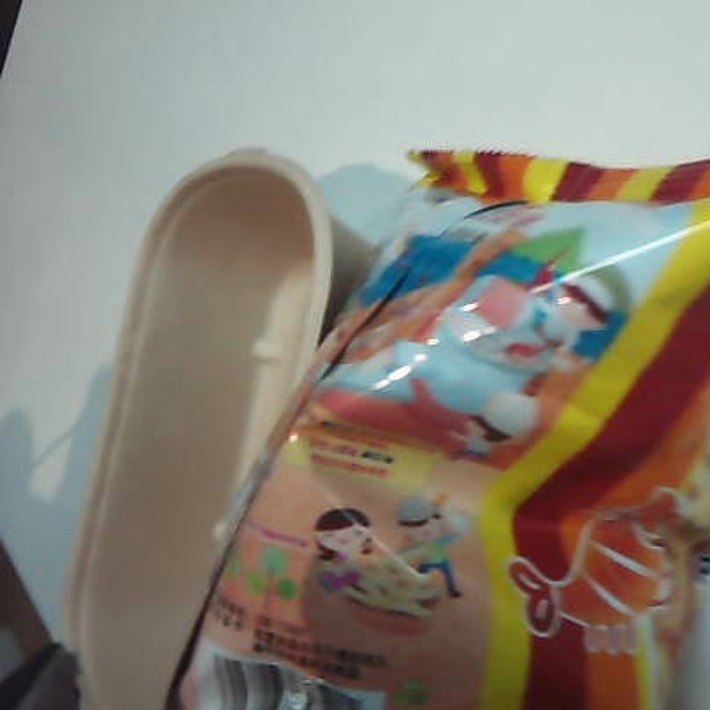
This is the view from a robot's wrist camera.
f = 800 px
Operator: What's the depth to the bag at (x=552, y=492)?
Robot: About 131 millimetres
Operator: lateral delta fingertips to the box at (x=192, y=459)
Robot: Left 95 millimetres
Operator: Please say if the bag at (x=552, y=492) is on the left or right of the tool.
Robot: Right
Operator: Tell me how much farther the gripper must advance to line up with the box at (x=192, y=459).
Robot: About 160 millimetres
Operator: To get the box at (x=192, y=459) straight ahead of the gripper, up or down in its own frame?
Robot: Down
